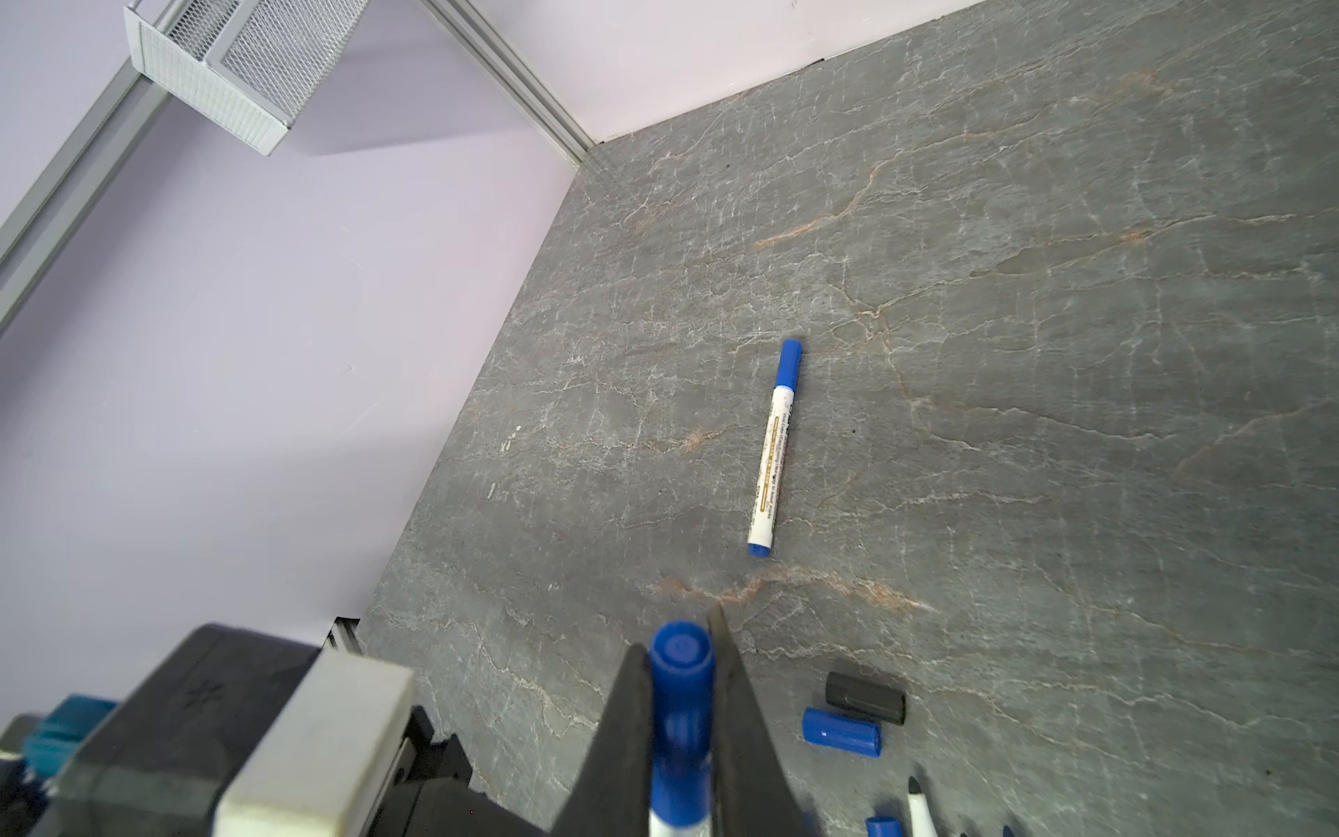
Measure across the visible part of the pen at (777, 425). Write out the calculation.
Physical size: about 13.6 cm
Edges: (757, 555), (791, 339)
Size in the image = sqrt((791 - 757)^2 + (555 - 339)^2) = 219 px
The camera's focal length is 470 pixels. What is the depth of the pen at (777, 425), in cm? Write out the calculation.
Depth = focal length * physical size / size in the image = 470 * 13.6 / 219 = 29.2 cm
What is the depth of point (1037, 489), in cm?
21.8
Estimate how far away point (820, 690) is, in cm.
24.1
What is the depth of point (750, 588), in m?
0.286
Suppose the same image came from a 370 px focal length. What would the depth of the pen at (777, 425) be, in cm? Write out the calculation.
Depth = focal length * physical size / size in the image = 370 * 13.6 / 219 = 23.0 cm
